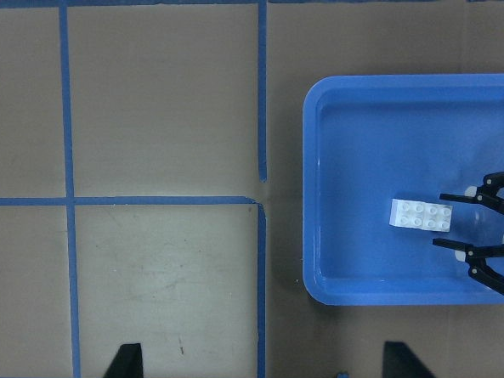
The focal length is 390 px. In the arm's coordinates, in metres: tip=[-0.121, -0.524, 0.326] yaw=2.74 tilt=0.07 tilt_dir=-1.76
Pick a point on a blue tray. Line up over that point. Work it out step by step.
Blue tray: at (387, 138)
Spot straight below the gripper: (250, 239)
Gap right in the image ≈ 0.170 m
Gap up in the image ≈ 0.120 m
Image right, in the arm's axes = (cos(yaw), sin(yaw)) = (cos(2.74), sin(2.74)) = (-0.920, 0.391)
Image up, in the arm's axes = (-sin(yaw), cos(yaw)) = (-0.391, -0.920)
Move = gap right × image right + gap up × image up = 0.170 × (-0.920, 0.391) + 0.120 × (-0.391, -0.920) = (-0.203, -0.044) m
Goal = tip + move = (-0.121, -0.524) + (-0.203, -0.044) = (-0.324, -0.568) m
Distance to move = √((-0.203)² + (-0.044)²) = 0.208 m
Lined up before moving (within 0.02 m)? 0.208 ≥ 0.02, so no
